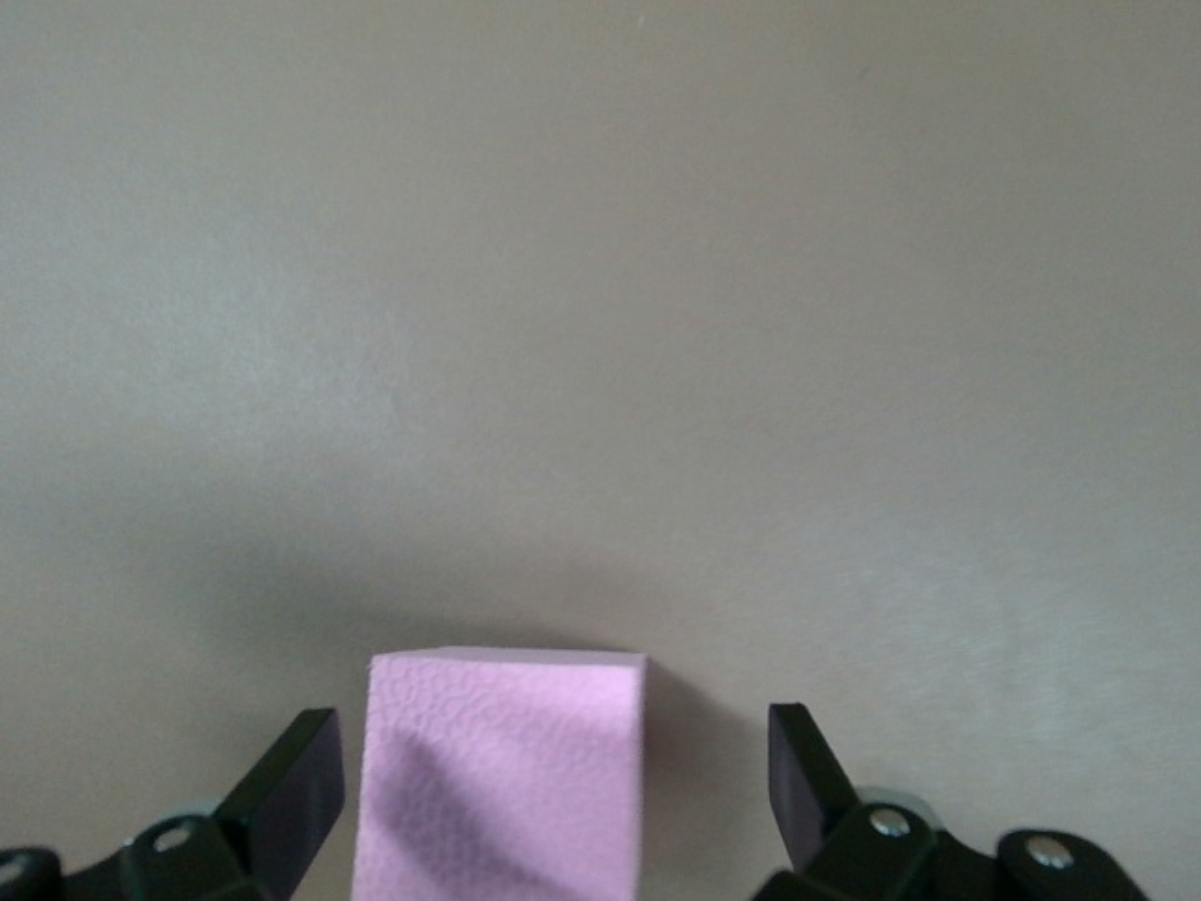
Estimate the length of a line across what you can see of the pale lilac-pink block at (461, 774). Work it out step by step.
Real size ~ 6.1 cm
Opposite edges: (363, 772), (641, 779)
Size in pixels = sqrt((641 - 363)**2 + (779 - 772)**2) = 278 px
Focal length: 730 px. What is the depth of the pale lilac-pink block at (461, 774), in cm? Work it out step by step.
Depth = focal length * real size / size in pixels = 730 * 6.1 / 278 = 16.0 cm
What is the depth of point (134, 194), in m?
0.265
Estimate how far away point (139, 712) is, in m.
0.227
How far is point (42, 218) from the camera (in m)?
0.267
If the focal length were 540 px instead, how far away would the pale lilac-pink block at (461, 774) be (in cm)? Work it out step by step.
Depth = focal length * real size / size in pixels = 540 * 6.1 / 278 = 11.8 cm
